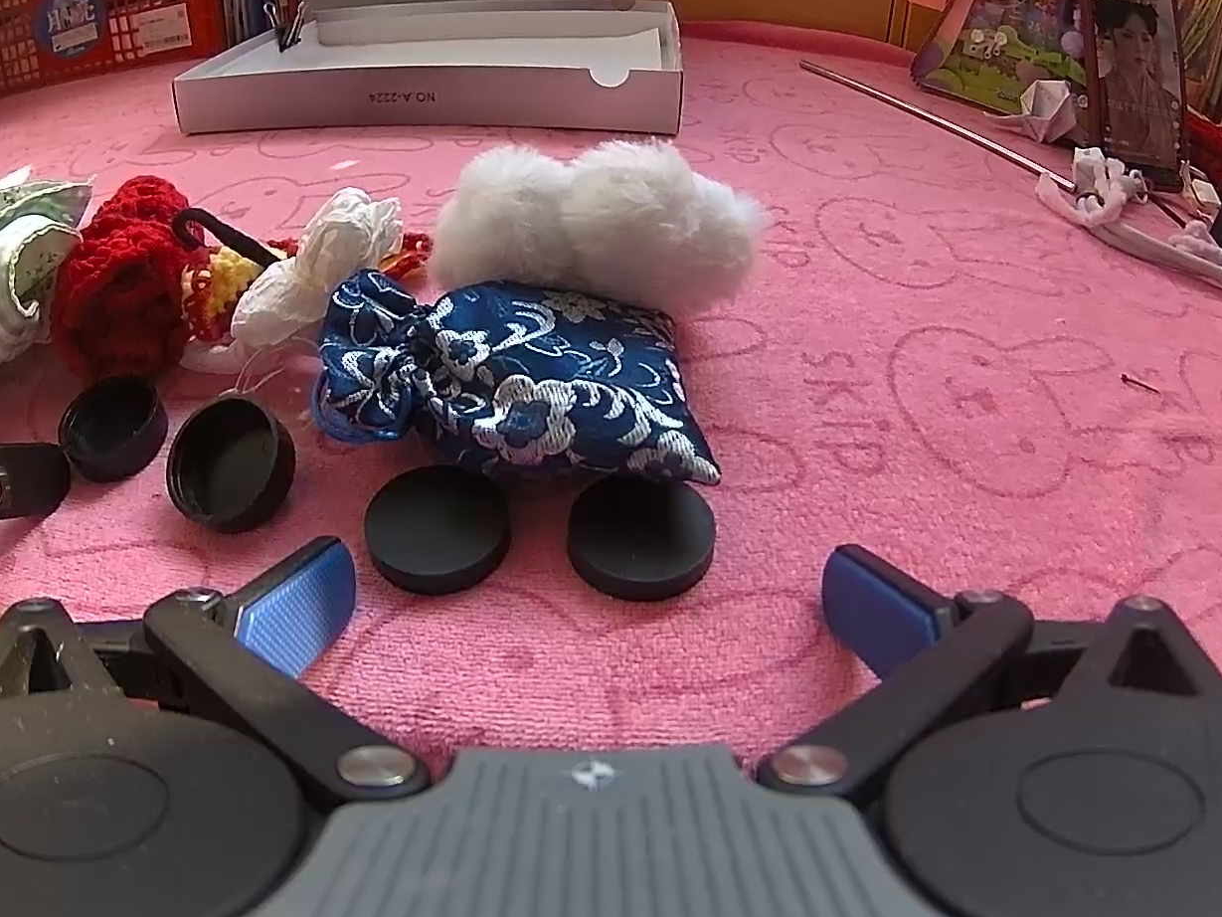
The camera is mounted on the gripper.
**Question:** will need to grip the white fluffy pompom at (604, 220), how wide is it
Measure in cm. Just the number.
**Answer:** 3.9

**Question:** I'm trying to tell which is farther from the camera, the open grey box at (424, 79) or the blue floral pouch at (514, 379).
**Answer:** open grey box

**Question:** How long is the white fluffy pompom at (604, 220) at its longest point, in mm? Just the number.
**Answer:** 85

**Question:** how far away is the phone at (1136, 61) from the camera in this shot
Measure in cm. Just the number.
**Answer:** 35.1

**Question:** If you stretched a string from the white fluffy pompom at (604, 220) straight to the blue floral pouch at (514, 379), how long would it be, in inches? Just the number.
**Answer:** 1.9

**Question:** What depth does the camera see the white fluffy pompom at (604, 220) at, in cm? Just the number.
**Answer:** 18.0

